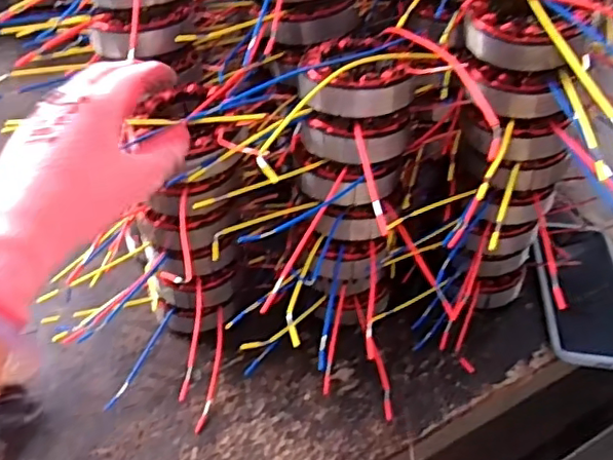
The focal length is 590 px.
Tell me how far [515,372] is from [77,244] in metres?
0.405

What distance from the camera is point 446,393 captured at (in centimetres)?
52.4

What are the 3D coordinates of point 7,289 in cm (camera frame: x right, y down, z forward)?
(-12.7, 2.3, 25.6)

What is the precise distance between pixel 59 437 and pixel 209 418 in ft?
0.394

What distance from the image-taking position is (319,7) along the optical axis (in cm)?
48.5

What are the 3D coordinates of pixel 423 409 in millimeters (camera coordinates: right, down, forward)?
(97, 144, 513)

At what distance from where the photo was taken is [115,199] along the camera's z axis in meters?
0.305

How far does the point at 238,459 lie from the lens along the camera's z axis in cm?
48.9

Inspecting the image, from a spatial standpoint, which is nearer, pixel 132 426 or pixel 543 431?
pixel 132 426

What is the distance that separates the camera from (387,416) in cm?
50.2

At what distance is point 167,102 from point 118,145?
0.157 meters

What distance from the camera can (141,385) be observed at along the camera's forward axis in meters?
0.534

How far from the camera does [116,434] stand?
50.3 centimetres

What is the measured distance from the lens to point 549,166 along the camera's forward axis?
0.453m

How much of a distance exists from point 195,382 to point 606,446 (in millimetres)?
783

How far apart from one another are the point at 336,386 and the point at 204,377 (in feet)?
0.379

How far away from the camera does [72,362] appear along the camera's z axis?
1.817ft

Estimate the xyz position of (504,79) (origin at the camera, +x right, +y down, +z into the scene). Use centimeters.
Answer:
(14.2, -10.9, 40.8)
